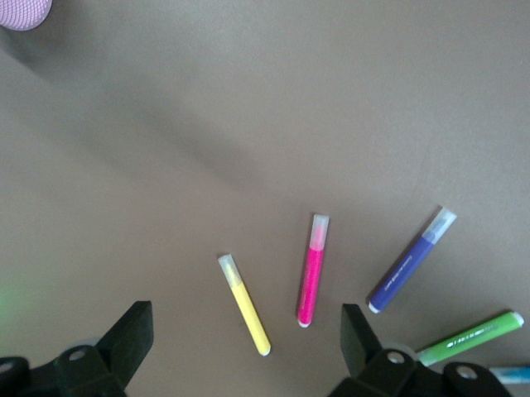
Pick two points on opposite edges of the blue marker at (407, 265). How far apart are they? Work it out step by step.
Physical size ~ 13.0 cm
Edge pixels: (372, 310), (450, 211)
Apparent size = sqrt((450 - 372)**2 + (310 - 211)**2) = 126 px
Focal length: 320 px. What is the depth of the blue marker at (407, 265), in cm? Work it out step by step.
Distance = focal length * physical size / apparent size = 320 * 13.0 / 126 = 33.0 cm
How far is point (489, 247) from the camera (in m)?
0.320
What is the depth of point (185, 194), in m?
0.345
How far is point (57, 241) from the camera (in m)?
0.382
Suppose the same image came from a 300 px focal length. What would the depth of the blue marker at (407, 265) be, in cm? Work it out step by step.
Distance = focal length * physical size / apparent size = 300 * 13.0 / 126 = 31.0 cm
